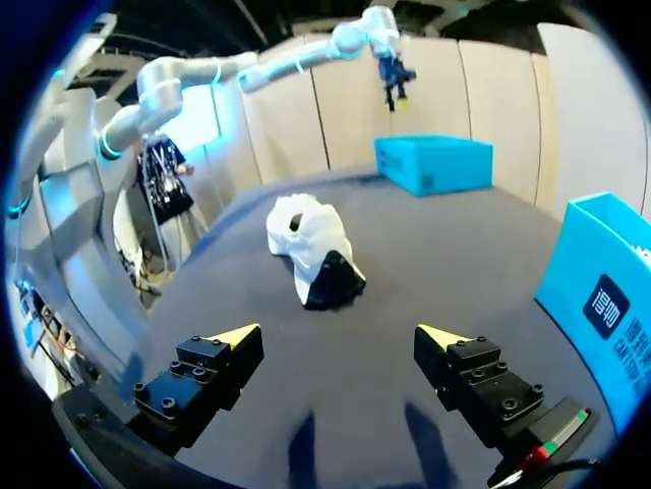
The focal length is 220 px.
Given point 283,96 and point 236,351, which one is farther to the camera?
point 283,96

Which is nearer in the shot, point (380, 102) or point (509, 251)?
point (509, 251)

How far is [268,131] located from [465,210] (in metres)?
1.853

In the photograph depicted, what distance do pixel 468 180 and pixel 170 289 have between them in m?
0.829

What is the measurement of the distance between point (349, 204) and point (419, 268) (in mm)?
317

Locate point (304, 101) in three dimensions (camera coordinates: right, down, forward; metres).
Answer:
(-0.286, -1.220, 1.428)

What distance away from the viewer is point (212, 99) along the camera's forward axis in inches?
53.91

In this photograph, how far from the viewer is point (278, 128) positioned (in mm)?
1631

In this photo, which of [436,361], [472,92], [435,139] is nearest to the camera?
[436,361]

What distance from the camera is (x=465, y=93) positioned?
1342 millimetres

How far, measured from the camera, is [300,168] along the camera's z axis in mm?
1799

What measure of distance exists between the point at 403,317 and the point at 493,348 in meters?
0.176

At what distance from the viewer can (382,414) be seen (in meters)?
0.145

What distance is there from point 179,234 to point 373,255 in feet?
4.827

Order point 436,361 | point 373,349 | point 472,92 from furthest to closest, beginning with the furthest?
point 472,92, point 373,349, point 436,361

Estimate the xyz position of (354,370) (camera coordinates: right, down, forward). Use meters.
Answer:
(0.015, 0.119, 0.189)

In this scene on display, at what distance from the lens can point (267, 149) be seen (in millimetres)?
1778

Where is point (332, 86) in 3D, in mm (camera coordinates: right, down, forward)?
(-62, -1351, 1381)

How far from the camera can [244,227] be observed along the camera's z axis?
56.4cm

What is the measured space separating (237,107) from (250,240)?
6.290ft

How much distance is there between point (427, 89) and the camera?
145.3 cm

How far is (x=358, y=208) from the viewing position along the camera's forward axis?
53.4 cm
